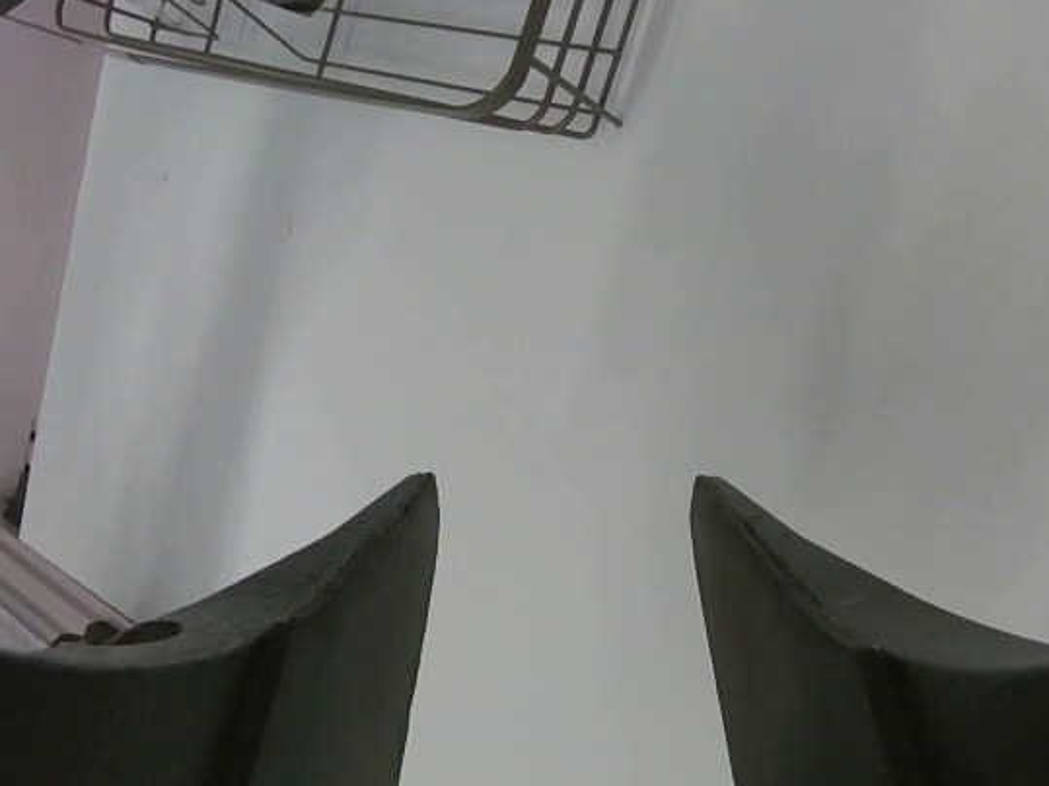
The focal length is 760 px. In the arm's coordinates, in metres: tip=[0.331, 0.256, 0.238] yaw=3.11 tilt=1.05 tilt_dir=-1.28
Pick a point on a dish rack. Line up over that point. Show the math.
Dish rack: at (485, 28)
Going straight down, the gripper lands at: (803, 473)
Gap right in the picture ≈ -0.159 m
Gap up in the picture ≈ 0.243 m
Picture right, in the arm's axes = (cos(yaw), sin(yaw)) = (cos(3.11), sin(3.11)) = (-1.000, 0.032)
Picture up, in the arm's axes = (-sin(yaw), cos(yaw)) = (-0.032, -1.000)
Move = gap right · picture right + gap up · picture up = -0.159 · (-1.000, 0.032) + 0.243 · (-0.032, -1.000) = (0.151, -0.248) m
Target = tip + move = (0.331, 0.256) + (0.151, -0.248) = (0.482, 0.008) m
Length of the move = √(0.151² + (-0.248)²) = 0.290 m
Lined up before the move (within 0.02 m)? 0.290 ≥ 0.02, so no
